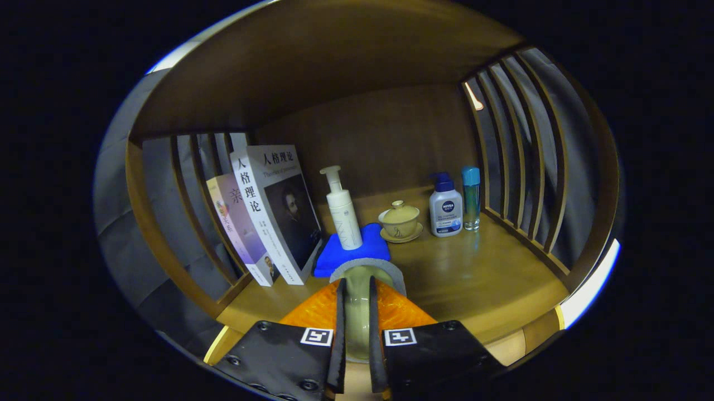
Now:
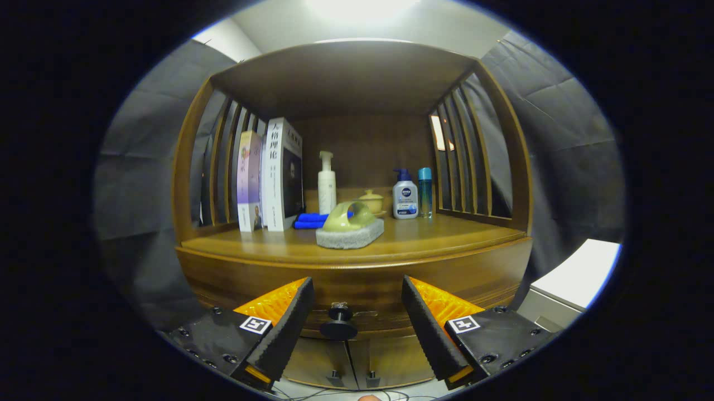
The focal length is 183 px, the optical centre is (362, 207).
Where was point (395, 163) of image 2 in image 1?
[427, 152]
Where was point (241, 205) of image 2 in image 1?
[248, 265]
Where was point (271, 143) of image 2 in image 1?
[246, 190]
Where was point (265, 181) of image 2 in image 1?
[261, 236]
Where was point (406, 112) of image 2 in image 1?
[430, 81]
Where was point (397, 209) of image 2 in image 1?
[436, 227]
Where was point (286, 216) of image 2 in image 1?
[302, 264]
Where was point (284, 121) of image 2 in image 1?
[248, 152]
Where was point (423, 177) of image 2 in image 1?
[469, 182]
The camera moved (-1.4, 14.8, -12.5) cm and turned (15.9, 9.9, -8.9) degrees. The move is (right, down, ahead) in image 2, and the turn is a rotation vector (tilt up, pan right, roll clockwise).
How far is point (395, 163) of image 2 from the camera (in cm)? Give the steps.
Match in image 1: (427, 152)
Lens distortion: too large to triangulate
Depth ≈ 52.8 cm
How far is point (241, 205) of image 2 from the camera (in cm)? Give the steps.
Match in image 1: (248, 265)
Lens distortion: too large to triangulate
Depth ≈ 30.9 cm
